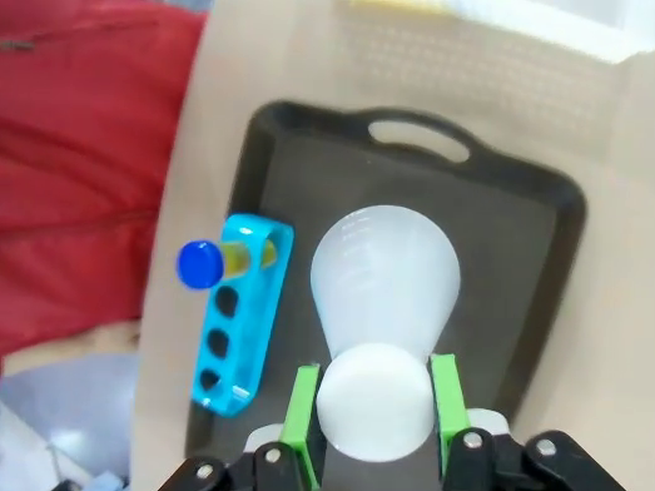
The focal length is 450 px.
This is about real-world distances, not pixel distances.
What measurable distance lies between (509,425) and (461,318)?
0.098 meters

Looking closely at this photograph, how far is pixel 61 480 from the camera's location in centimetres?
196.4

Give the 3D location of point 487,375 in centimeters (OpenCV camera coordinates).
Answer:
(13.5, 10.9, 35.7)

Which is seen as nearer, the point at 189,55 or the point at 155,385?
the point at 189,55

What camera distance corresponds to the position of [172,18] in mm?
406

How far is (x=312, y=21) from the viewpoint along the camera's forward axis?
384 mm

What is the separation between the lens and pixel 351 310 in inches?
6.73

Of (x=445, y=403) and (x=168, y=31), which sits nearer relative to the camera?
(x=445, y=403)

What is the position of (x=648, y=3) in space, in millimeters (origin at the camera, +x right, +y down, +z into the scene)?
(232, -181, 238)

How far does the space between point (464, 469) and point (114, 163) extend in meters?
0.417

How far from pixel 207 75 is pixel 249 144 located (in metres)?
0.106

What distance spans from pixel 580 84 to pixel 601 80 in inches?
0.80

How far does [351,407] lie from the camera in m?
0.126

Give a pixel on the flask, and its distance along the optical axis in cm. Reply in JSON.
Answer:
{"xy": [386, 277], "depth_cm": 18.6}

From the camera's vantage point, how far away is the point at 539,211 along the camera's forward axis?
1.104 ft

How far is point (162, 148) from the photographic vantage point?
444 millimetres

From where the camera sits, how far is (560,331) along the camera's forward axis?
0.340m

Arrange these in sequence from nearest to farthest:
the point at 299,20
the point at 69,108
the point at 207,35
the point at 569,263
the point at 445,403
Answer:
the point at 445,403 → the point at 569,263 → the point at 69,108 → the point at 299,20 → the point at 207,35
